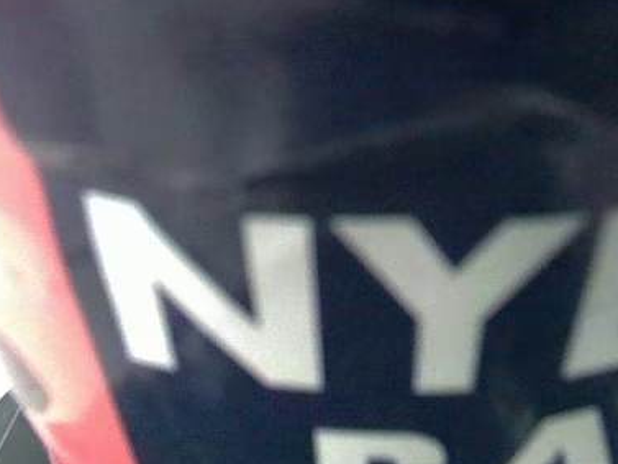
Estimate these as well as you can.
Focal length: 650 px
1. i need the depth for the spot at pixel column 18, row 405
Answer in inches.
2.6 inches.
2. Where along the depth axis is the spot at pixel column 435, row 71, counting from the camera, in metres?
0.036 metres.
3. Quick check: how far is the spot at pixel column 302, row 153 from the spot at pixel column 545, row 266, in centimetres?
1.7 centimetres.
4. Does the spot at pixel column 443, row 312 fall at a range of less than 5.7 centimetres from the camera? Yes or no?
Yes.
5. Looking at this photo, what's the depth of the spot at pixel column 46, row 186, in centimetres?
4.2 centimetres.
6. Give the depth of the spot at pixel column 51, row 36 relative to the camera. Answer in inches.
1.5 inches.
